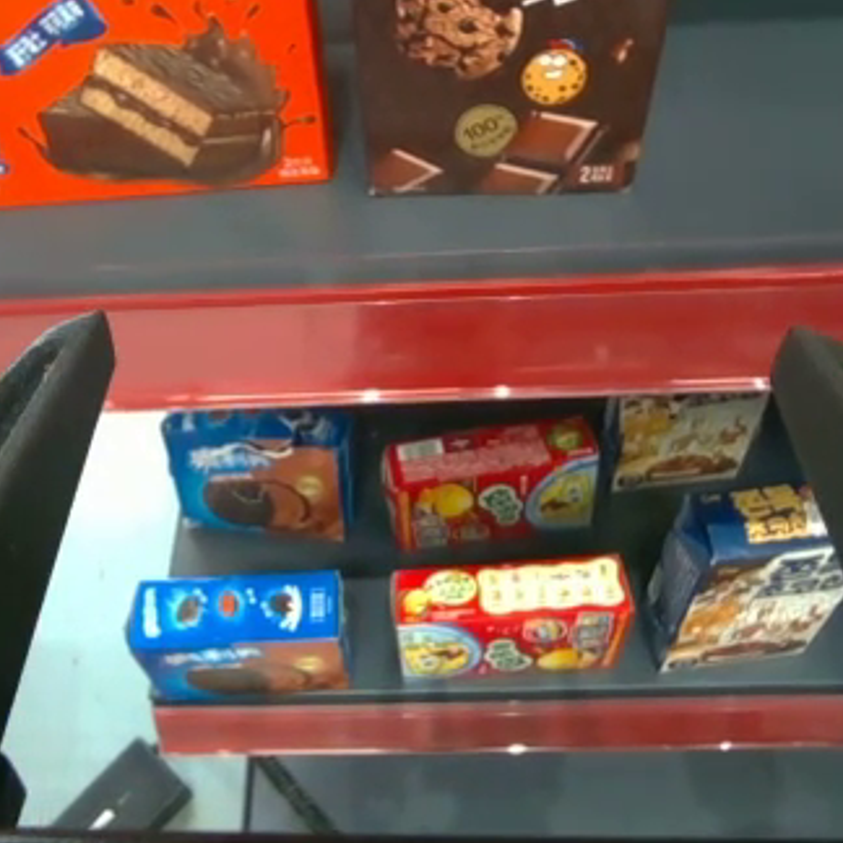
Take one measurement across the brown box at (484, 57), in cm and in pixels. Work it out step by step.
Actual size ≈ 8.3 cm
Edge pixels: (360, 57), (656, 57)
Apparent size = 656 - 360 = 296 px
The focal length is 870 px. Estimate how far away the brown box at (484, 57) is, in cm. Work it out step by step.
Distance from the camera = focal length · actual size / apparent size = 870 · 8.3 / 296 = 24.4 cm
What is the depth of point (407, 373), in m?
0.275
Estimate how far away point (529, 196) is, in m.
0.279
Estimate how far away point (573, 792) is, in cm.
91.2
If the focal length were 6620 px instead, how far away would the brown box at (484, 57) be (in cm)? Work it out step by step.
Distance from the camera = focal length · actual size / apparent size = 6620 · 8.3 / 296 = 185.6 cm
